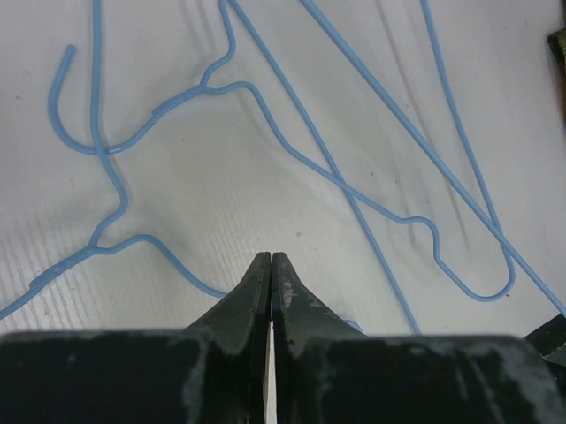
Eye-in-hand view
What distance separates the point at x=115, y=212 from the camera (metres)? 0.204 m
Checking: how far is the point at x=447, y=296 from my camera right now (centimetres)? 29.1 cm
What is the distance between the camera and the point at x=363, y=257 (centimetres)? 26.4 cm
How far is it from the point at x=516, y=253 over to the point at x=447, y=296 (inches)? 3.2 in
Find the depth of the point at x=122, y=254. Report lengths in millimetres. 206 mm
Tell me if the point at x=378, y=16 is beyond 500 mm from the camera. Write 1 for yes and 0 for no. 0
